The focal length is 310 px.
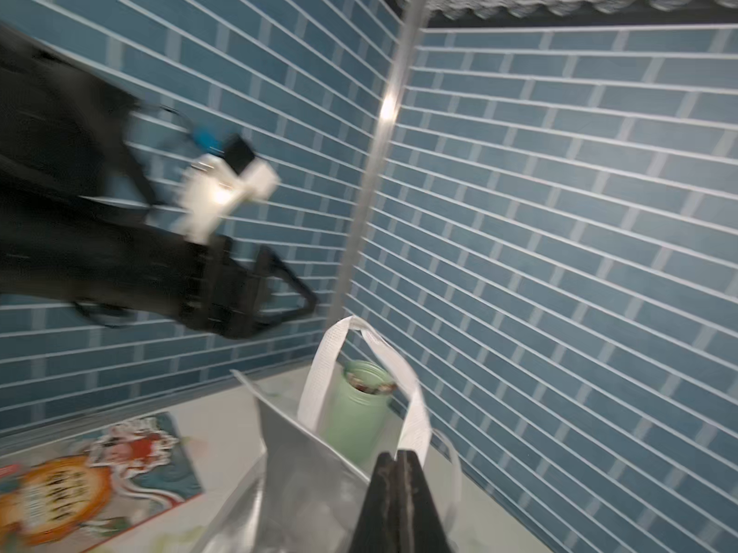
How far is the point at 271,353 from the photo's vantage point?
2.780ft

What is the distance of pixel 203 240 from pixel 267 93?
466 millimetres

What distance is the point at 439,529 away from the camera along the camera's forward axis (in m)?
0.062

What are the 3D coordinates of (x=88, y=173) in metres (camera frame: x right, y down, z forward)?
(-0.144, -0.049, 0.172)

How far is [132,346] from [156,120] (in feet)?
1.228

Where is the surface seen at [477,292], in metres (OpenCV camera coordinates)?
(0.245, 0.035, 0.682)

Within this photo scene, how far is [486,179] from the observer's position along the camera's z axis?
668 mm

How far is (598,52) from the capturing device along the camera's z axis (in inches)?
21.14

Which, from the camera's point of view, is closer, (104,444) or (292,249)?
(104,444)

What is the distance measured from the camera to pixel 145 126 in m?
0.497

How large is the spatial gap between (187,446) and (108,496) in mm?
117

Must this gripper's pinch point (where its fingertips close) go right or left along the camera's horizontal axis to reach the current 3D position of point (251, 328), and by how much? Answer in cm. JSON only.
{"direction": "left", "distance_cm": 9.4}

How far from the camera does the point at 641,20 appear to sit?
0.500 metres

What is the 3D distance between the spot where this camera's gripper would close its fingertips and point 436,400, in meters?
0.716

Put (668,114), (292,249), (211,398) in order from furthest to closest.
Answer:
(292,249), (211,398), (668,114)

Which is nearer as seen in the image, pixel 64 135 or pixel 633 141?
pixel 64 135

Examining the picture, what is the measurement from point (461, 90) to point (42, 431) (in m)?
0.979

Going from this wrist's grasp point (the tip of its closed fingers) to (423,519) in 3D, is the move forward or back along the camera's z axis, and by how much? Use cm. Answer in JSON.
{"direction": "back", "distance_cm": 2.8}

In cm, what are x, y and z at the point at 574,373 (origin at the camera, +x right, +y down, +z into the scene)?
(38.5, 17.0, 55.2)

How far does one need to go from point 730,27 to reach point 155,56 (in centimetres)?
83.5

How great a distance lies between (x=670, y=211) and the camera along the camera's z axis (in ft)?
1.532

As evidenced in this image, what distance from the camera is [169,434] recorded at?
0.556 metres

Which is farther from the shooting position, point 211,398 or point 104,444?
point 211,398

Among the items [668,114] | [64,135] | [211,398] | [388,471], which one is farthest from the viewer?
[211,398]

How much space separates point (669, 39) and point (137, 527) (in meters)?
1.023

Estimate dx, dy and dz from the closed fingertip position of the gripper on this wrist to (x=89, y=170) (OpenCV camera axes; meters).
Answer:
(-0.150, -0.104, 0.079)

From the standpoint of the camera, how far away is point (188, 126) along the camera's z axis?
0.532 metres
